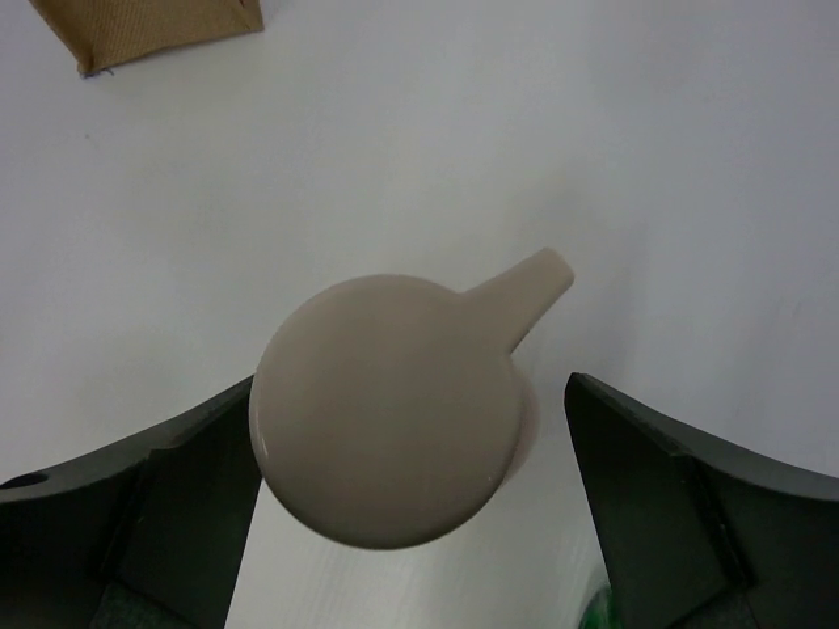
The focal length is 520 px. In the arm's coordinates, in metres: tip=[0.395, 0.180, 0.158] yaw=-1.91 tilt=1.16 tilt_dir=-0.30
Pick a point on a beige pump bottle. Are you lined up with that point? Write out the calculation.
Beige pump bottle: at (388, 393)
Where the gripper would land if lowered vertically: (418, 386)
Error right in the image ≈ 0.001 m
Error up in the image ≈ -0.011 m
Image right, in the arm's axes = (cos(yaw), sin(yaw)) = (cos(-1.91), sin(-1.91)) = (-0.333, -0.943)
Image up, in the arm's axes = (-sin(yaw), cos(yaw)) = (0.943, -0.333)
Move = error right × image right + error up × image up = 0.001 × (-0.333, -0.943) + (-0.011) × (0.943, -0.333) = (-0.011, 0.003) m
New position = tip + move = (0.395, 0.180) + (-0.011, 0.003) = (0.384, 0.183) m
Distance to move = √((-0.011)² + 0.003²) = 0.011 m
Lined up (within 0.02 m)? 0.011 < 0.02, so yes
